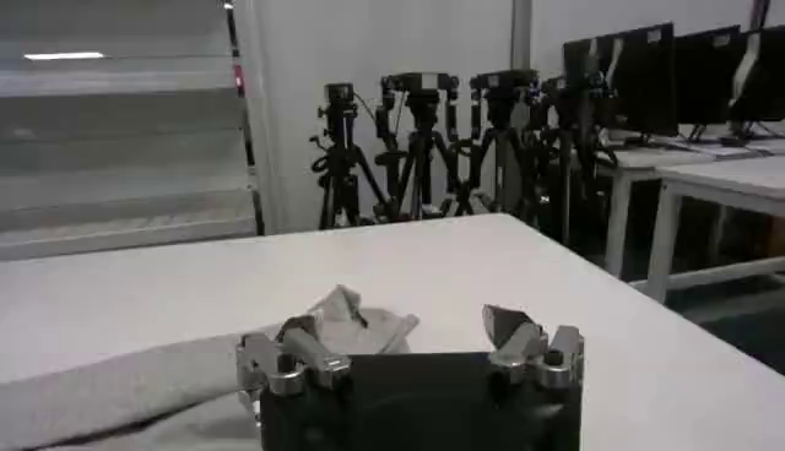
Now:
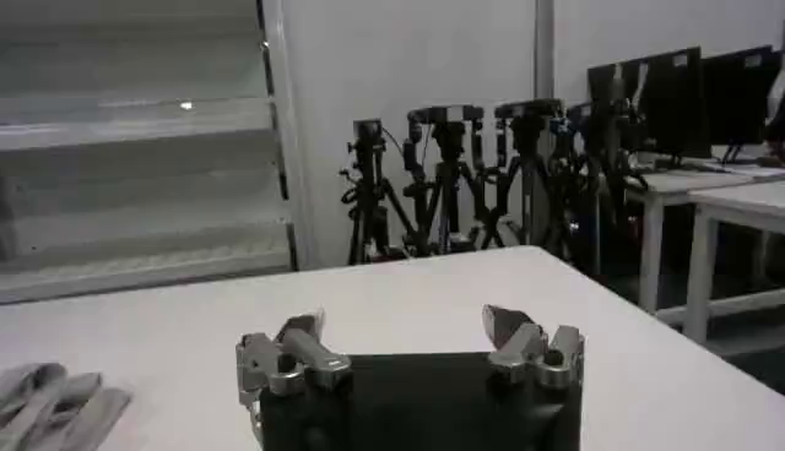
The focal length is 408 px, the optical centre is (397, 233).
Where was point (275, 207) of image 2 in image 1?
[240, 174]
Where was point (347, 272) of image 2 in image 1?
[317, 238]
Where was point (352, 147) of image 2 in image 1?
[322, 112]
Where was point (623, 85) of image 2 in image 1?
[598, 58]
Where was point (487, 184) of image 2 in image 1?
[460, 156]
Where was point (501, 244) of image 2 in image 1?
[473, 214]
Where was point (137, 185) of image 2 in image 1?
[90, 146]
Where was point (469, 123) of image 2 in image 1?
[443, 92]
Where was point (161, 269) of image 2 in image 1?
[117, 235]
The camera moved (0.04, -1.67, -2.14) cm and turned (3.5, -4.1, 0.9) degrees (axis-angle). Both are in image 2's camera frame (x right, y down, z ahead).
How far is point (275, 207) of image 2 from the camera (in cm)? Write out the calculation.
In image 1: (240, 174)
Lens distortion: small
With the camera's turn undone = (240, 174) rotated by (-3.5, 4.1, -0.9) degrees = (273, 203)
Disparity in y = 203 - 207 = -4 px, too small to triangulate
Depth by eye: about 144.7 cm
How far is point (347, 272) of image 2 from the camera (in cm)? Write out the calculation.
In image 1: (317, 238)
Lens distortion: small
With the camera's turn undone = (317, 238) rotated by (-3.5, 4.1, -0.9) degrees = (347, 264)
Disparity in y = 264 - 272 = -8 px, too small to triangulate
Depth by eye: about 72.4 cm
